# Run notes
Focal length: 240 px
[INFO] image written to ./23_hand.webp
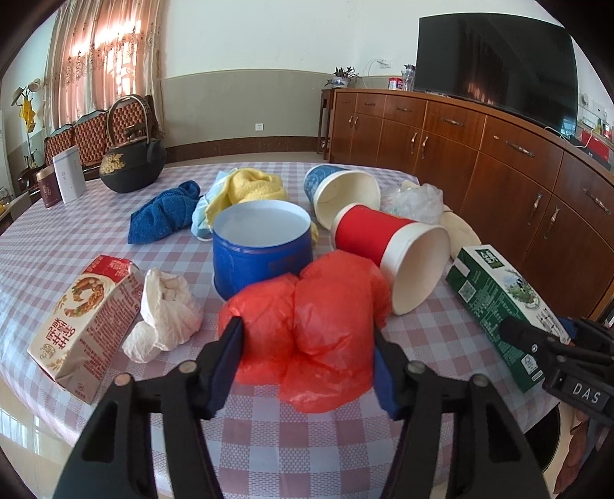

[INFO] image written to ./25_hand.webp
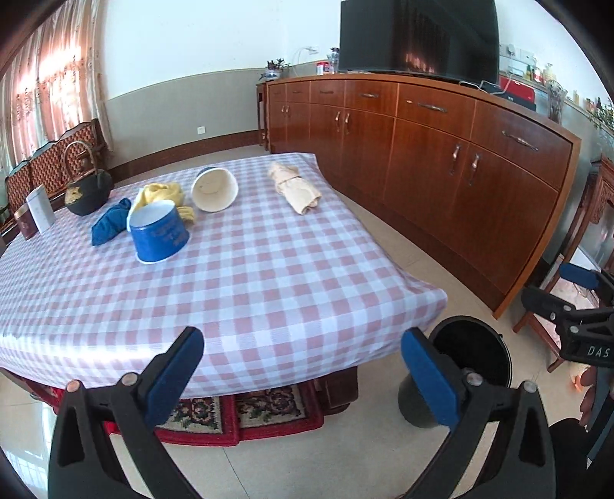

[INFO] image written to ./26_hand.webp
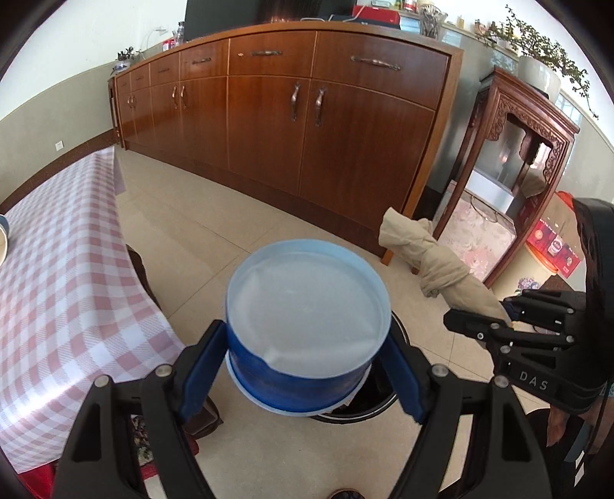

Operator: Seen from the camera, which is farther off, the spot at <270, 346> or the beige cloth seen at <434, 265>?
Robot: the beige cloth seen at <434, 265>
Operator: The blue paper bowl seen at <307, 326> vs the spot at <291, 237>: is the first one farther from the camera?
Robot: no
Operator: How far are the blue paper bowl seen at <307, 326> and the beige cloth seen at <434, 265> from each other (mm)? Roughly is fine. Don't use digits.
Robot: one hundred twenty-six millimetres
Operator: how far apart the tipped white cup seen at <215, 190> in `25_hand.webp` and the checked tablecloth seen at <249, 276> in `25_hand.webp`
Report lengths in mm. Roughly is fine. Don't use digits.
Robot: one hundred eighty-three millimetres
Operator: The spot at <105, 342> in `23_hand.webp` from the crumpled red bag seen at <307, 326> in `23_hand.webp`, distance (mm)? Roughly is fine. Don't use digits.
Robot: one hundred thirty-five millimetres
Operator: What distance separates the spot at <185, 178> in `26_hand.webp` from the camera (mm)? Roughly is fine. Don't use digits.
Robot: one thousand one hundred fifty-three millimetres
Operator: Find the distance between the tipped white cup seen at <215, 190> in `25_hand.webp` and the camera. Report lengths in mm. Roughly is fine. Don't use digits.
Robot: three hundred forty-one millimetres
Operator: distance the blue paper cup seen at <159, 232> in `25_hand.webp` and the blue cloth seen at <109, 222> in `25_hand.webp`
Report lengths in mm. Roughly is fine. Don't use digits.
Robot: one hundred fifty-six millimetres
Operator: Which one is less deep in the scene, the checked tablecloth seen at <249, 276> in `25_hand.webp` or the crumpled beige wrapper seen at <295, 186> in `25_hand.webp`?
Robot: the checked tablecloth
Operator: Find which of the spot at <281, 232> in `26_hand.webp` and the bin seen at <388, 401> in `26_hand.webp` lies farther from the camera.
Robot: the spot at <281, 232> in `26_hand.webp`
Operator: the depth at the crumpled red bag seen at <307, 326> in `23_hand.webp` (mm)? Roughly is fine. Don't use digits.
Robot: ninety-three millimetres
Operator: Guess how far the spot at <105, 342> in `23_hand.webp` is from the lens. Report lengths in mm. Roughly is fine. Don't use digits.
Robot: one hundred eight millimetres
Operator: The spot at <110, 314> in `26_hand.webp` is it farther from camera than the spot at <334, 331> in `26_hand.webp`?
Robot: yes
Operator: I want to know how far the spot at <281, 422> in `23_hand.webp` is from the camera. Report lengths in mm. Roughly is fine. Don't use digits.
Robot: one hundred one millimetres
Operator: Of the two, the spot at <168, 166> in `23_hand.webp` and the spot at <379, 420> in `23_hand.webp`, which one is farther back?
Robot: the spot at <168, 166> in `23_hand.webp`
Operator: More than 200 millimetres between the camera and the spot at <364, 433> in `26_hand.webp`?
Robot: yes
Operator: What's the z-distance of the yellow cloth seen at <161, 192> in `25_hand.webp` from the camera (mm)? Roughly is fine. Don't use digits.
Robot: three hundred twelve millimetres
